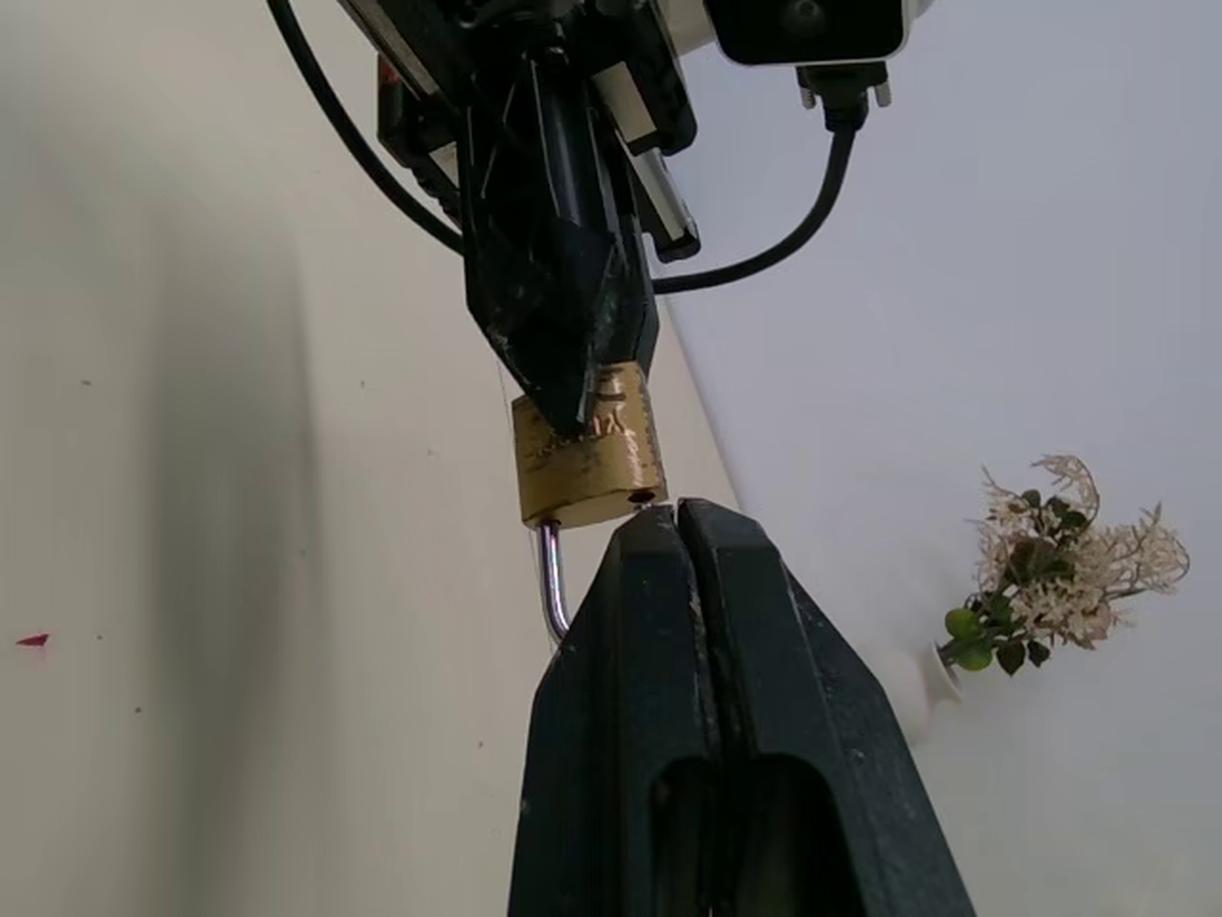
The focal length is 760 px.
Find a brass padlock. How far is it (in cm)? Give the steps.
Position in the image: (592, 478)
Edge pixels: (518, 461), (655, 433)
Apparent size = sqrt((655 - 518)^2 + (461 - 433)^2) = 140 px
True size: about 2.3 cm
Depth = focal length * true size / apparent size = 760 * 2.3 / 140 = 12.5 cm
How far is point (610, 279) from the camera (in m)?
0.126
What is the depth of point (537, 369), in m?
0.123
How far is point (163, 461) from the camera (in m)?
0.212
